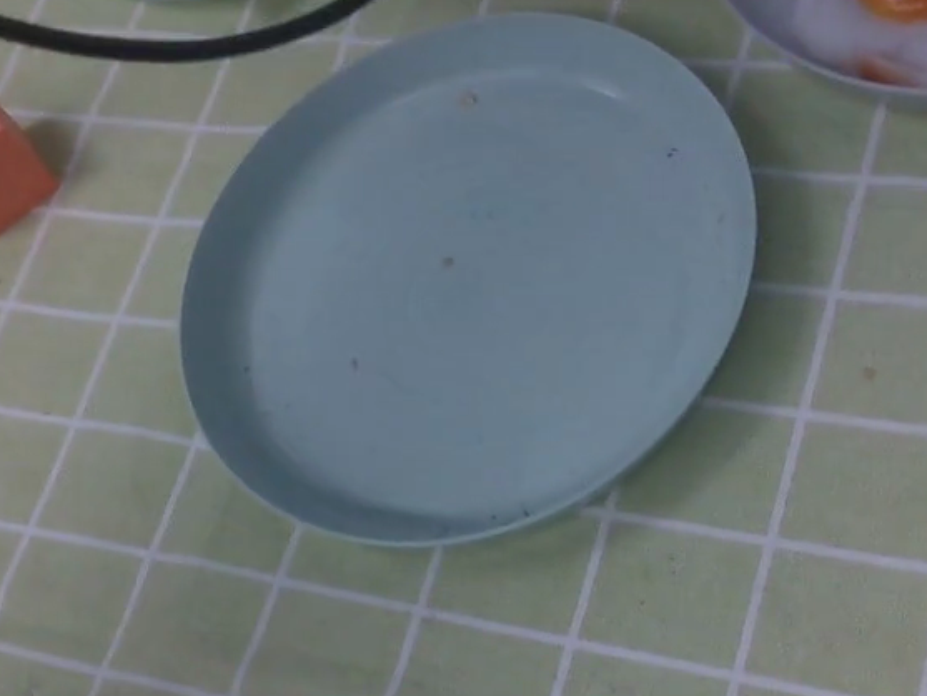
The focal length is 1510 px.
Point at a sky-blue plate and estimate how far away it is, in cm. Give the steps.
Location: (478, 245)
Edges: (256, 494), (683, 66)
Size in pixels = √((683 - 256)² + (494 - 66)²) = 605 px
Physical size ≈ 18.5 cm
Distance = focal length · physical size / size in pixels = 1510 · 18.5 / 605 = 46.2 cm
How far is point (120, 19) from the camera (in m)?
0.58
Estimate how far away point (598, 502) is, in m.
0.43
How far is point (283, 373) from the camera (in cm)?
48.3
